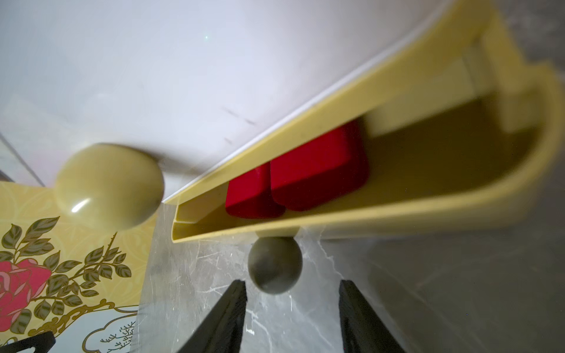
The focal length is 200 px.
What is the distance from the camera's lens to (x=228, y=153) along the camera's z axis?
0.072 m

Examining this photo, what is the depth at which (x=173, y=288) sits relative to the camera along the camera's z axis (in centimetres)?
31.4

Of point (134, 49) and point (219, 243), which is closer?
point (134, 49)

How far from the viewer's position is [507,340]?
0.067 meters

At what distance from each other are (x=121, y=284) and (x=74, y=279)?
0.303ft

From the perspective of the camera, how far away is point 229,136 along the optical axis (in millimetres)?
61

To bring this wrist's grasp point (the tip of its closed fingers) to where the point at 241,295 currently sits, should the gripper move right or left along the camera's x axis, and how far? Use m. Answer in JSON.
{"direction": "left", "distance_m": 0.023}

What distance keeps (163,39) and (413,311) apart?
0.122m

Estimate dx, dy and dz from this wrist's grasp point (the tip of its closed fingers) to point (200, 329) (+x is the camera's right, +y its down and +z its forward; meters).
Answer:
(-0.030, -0.003, -0.029)

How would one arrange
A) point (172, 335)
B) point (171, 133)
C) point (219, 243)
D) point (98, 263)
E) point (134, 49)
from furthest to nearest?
1. point (98, 263)
2. point (172, 335)
3. point (219, 243)
4. point (171, 133)
5. point (134, 49)

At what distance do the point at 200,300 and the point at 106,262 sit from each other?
46.8 centimetres

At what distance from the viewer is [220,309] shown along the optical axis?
0.247 ft

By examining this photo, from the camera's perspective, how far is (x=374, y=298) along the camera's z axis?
10.0cm

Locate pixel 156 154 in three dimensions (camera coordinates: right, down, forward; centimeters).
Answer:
(-4.8, -0.8, 7.3)

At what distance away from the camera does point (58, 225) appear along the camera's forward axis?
474mm

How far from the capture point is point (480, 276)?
75mm

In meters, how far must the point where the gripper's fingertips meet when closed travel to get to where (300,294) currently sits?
0.045

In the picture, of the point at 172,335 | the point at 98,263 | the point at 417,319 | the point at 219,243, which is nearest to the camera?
the point at 417,319

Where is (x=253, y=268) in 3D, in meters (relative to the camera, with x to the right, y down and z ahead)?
(-0.017, 0.043, 0.099)

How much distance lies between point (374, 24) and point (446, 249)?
9.0 centimetres

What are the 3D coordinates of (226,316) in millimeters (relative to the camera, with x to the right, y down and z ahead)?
(-24, 51, 77)

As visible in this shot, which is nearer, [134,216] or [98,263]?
[134,216]

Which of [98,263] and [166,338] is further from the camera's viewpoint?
[98,263]

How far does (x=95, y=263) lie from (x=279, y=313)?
611 millimetres

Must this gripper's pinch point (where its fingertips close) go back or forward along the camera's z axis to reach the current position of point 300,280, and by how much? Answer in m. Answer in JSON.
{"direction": "forward", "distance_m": 0.040}

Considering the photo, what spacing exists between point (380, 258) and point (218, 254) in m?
0.180

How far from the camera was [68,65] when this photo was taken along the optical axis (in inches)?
1.60
